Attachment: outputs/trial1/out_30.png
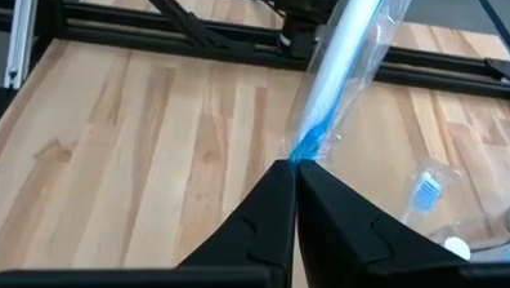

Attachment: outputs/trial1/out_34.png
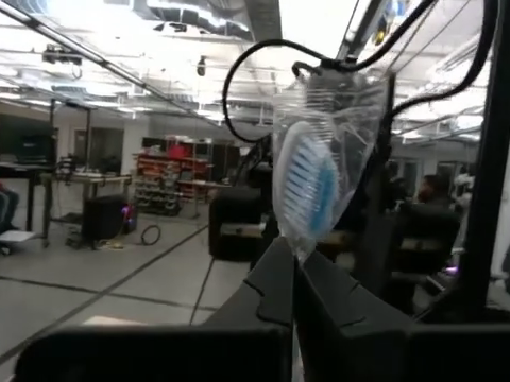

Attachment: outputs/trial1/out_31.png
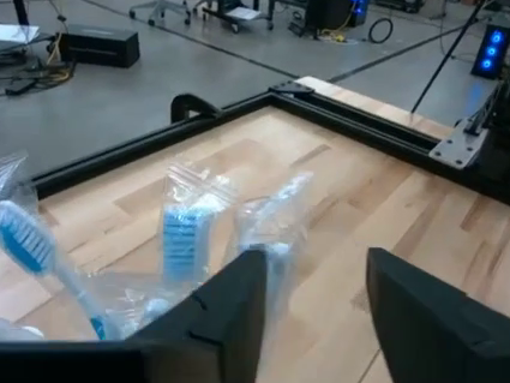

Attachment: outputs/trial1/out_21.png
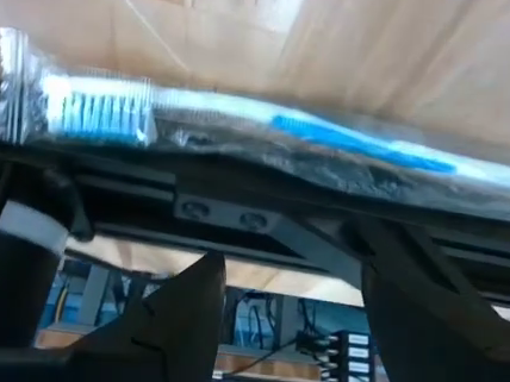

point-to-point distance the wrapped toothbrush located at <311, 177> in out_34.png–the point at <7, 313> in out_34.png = 316 centimetres
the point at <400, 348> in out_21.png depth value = 8 centimetres
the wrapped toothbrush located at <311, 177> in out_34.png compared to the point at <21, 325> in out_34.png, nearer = the wrapped toothbrush located at <311, 177> in out_34.png
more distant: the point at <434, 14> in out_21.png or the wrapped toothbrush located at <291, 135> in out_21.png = the wrapped toothbrush located at <291, 135> in out_21.png
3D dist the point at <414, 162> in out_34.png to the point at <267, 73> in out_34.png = 227 centimetres
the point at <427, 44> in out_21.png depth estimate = 9 centimetres
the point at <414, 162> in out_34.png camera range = 420 centimetres
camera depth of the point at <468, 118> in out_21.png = 11 centimetres
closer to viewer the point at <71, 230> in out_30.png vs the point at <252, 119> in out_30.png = the point at <71, 230> in out_30.png
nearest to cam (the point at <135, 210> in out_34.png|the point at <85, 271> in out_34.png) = the point at <85, 271> in out_34.png
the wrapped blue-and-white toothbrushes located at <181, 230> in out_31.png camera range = 18 centimetres
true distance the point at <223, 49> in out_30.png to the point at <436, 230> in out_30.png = 37 centimetres
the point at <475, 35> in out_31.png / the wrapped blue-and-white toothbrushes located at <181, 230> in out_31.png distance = 542 centimetres
